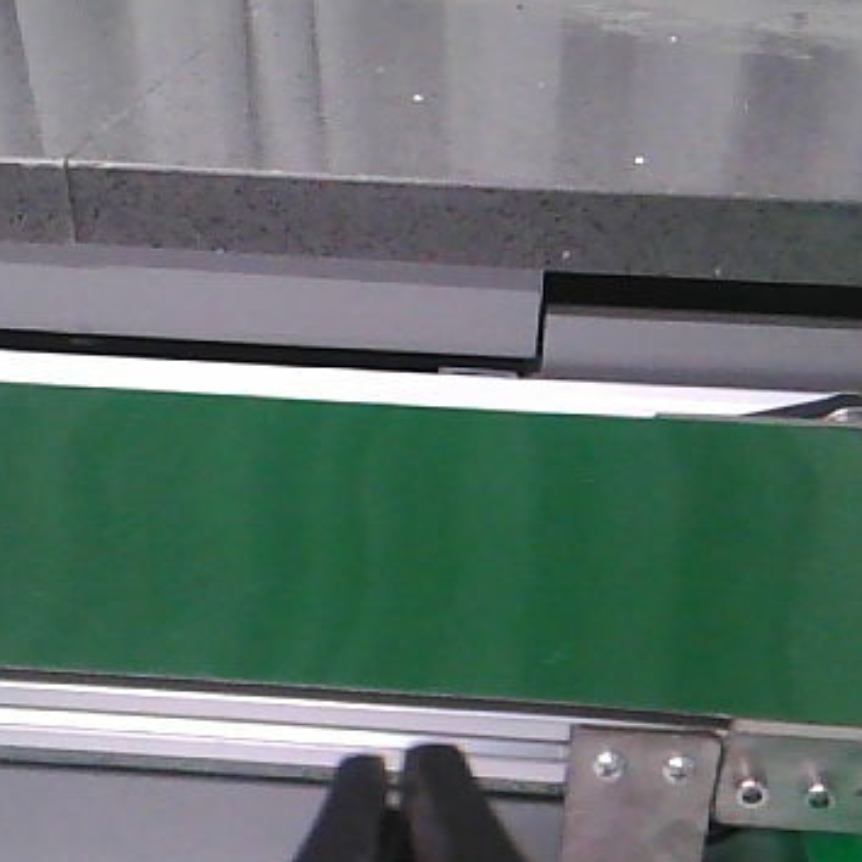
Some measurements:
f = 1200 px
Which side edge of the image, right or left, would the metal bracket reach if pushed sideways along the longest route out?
left
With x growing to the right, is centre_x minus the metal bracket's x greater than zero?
no
